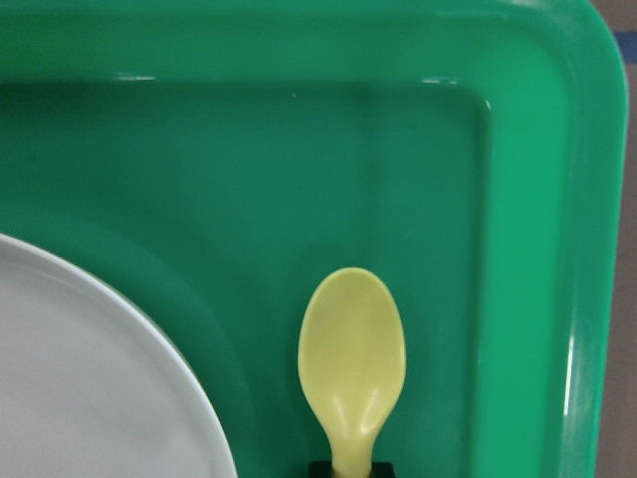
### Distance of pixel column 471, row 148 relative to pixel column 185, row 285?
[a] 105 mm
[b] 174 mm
[a]

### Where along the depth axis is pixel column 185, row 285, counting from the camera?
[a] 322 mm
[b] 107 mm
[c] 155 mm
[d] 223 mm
[c]

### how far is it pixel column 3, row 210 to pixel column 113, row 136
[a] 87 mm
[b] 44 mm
[b]

